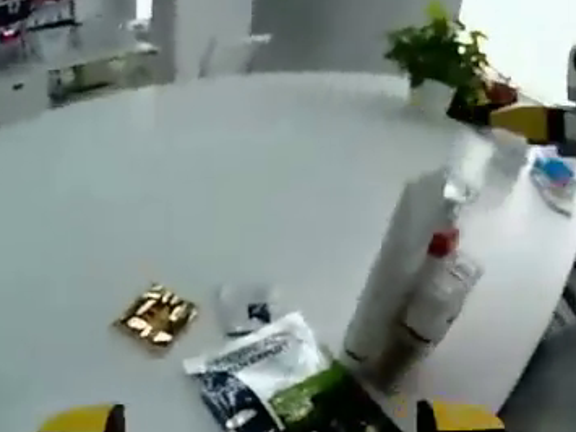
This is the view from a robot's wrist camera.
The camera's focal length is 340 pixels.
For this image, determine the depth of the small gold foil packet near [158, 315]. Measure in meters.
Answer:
About 0.294 meters
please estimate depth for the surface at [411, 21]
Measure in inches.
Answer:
About 85.3 inches
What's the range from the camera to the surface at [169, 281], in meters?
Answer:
About 0.333 meters
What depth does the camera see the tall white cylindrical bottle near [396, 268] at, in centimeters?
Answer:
About 19.3 centimeters
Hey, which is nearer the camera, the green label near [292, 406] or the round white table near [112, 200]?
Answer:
The green label
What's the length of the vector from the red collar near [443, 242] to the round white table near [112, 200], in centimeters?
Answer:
About 42.4 centimeters
